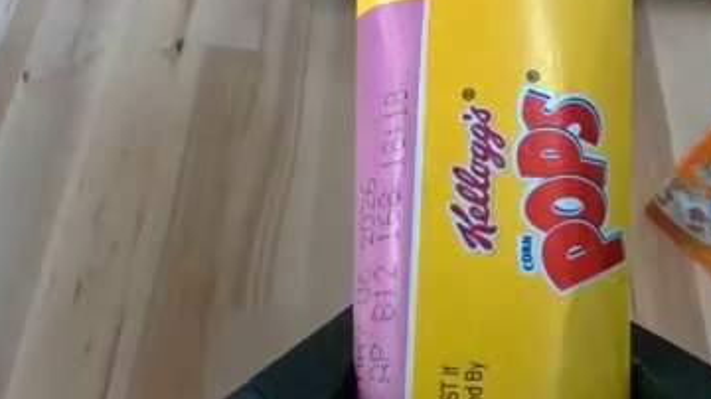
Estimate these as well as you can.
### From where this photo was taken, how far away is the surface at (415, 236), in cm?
7.7 centimeters

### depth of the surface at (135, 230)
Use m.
0.357 meters

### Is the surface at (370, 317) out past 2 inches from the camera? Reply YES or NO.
YES

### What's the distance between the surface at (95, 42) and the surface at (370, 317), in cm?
39.1 centimeters

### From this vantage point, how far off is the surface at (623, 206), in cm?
7.8 centimeters

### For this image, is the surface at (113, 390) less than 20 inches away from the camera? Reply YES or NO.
YES

